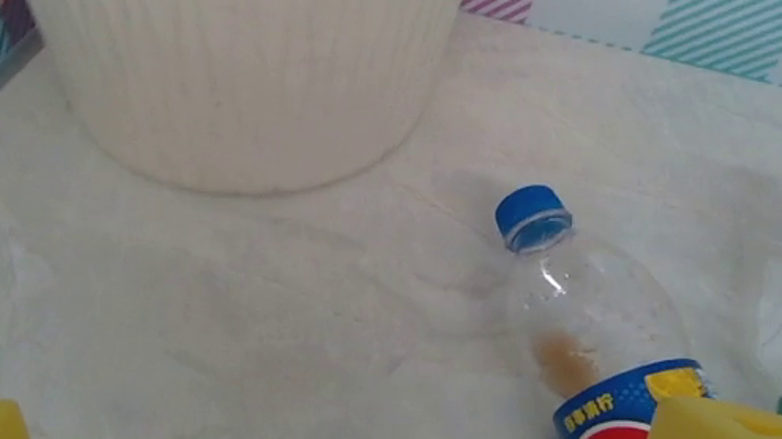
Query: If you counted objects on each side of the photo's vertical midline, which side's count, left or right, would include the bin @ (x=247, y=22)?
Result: Left
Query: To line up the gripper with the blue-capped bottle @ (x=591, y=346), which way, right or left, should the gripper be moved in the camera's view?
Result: Right
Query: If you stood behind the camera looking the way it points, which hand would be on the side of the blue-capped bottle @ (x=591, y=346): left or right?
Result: Right
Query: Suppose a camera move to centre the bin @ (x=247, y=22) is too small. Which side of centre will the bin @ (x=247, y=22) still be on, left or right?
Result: Left
